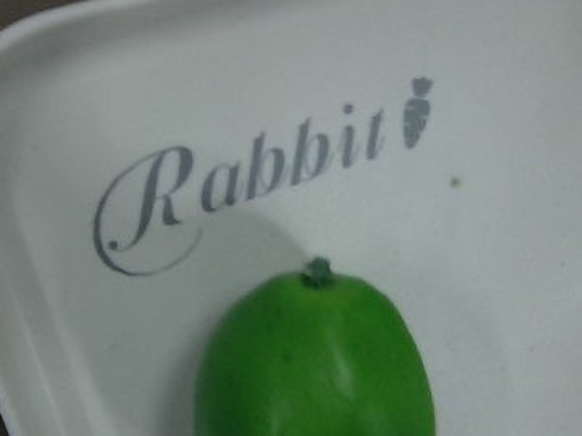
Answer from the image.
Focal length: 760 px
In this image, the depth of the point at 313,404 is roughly 5.8 inches.
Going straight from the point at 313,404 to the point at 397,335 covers 1.0 inches.
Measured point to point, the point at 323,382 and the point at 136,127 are 2.6 inches apart.
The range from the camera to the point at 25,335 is 6.6 inches.
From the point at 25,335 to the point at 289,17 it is 3.7 inches.
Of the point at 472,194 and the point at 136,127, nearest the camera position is the point at 136,127.
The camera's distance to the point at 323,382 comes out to 5.8 inches.
